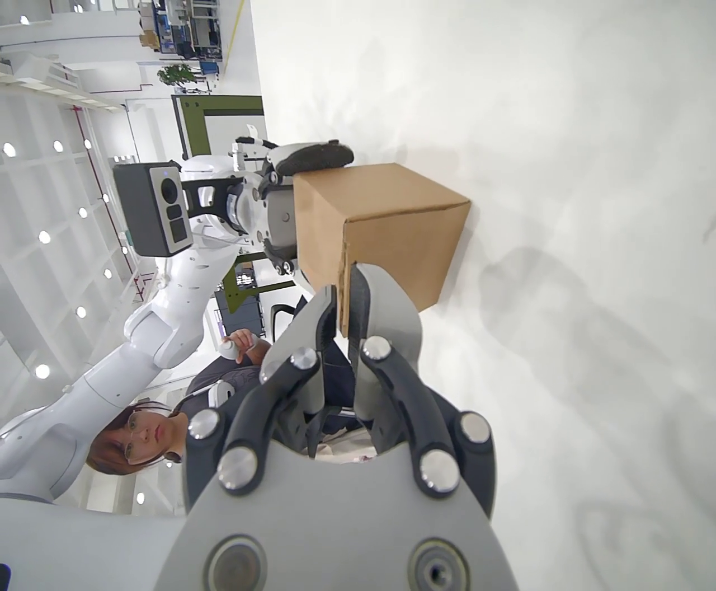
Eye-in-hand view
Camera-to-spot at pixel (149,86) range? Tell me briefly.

Roughly 494.0 cm.

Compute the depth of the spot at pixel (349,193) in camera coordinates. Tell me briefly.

Its depth is about 15.1 cm.

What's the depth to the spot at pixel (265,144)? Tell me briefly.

Approximately 28.9 cm.

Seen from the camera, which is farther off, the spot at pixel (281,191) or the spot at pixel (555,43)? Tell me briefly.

Probably the spot at pixel (281,191).

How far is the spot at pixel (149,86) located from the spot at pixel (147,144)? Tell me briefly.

Just about 113.0 cm.

